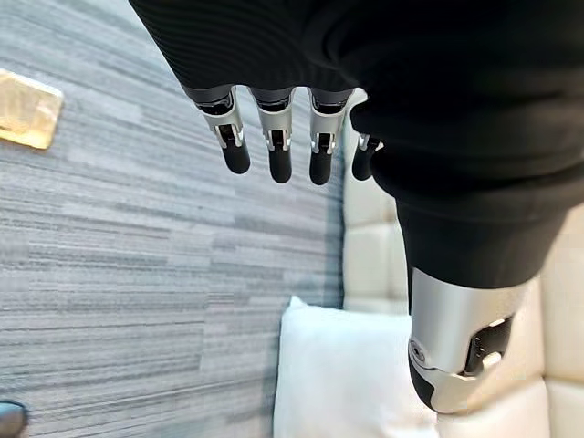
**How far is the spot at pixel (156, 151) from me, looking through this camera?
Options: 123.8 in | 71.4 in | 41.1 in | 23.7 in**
23.7 in

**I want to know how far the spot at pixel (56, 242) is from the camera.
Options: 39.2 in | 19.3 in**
19.3 in

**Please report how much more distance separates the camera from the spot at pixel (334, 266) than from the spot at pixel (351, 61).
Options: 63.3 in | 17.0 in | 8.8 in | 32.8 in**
32.8 in

